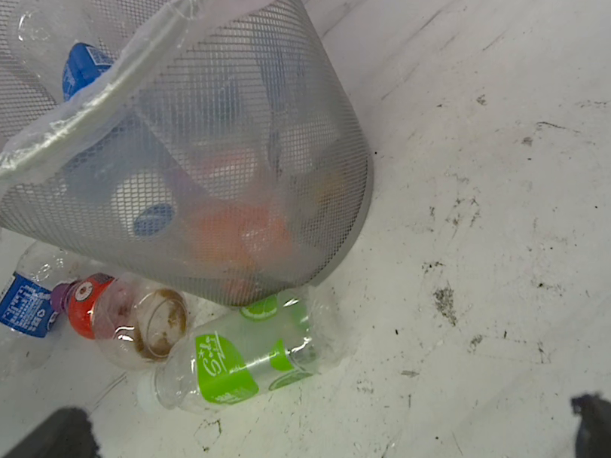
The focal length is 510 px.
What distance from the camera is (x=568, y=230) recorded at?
37.3cm

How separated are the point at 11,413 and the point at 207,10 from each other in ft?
1.607

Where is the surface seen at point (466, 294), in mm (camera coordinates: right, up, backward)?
(122, -44, -391)

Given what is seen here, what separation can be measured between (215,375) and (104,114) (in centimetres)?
23.8

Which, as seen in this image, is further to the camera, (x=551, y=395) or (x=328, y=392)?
(x=328, y=392)

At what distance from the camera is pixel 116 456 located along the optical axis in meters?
0.478

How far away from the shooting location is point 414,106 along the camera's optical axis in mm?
465

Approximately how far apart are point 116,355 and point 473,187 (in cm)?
35.8

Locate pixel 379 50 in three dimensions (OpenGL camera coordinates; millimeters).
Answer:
(77, 175, -506)

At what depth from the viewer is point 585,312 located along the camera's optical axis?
1.158 ft

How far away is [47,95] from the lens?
1.320 feet

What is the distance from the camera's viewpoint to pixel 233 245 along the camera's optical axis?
13.94 inches

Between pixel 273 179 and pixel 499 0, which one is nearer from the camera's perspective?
pixel 273 179

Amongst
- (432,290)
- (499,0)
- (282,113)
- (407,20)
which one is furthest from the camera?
(407,20)

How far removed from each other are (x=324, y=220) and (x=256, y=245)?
0.201 ft

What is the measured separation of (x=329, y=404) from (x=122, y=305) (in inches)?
8.83

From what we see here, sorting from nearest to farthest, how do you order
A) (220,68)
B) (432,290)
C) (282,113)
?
(220,68), (282,113), (432,290)

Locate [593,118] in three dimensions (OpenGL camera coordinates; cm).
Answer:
(23.1, 8.4, -39.1)

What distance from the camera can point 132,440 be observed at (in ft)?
1.566

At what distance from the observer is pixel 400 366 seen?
397 mm

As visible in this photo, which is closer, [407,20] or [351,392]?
[351,392]

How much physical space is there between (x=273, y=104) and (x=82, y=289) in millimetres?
295

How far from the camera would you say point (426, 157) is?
44.3 centimetres
